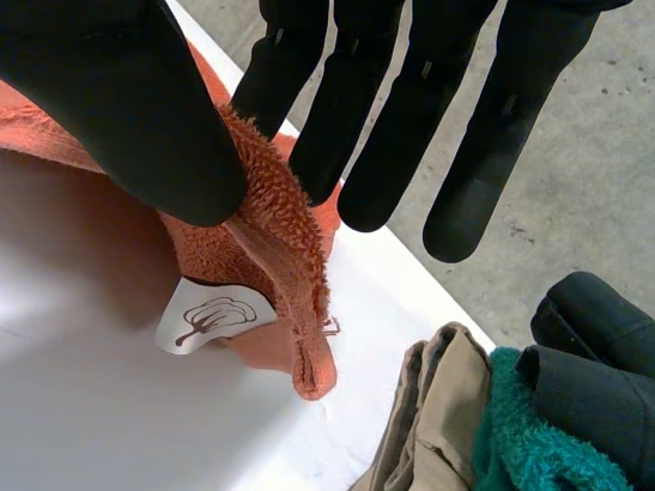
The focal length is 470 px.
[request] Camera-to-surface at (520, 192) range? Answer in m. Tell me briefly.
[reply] It's 0.540 metres away.
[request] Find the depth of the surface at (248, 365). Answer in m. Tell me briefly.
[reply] 0.217 metres, roughly.
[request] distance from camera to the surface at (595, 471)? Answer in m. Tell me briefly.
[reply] Somewhere near 0.156 metres.
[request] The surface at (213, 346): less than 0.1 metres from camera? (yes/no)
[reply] no
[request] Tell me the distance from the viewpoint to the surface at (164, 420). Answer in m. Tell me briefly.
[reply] The depth is 0.165 metres.
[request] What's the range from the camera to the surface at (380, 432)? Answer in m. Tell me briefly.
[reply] It's about 0.262 metres away.
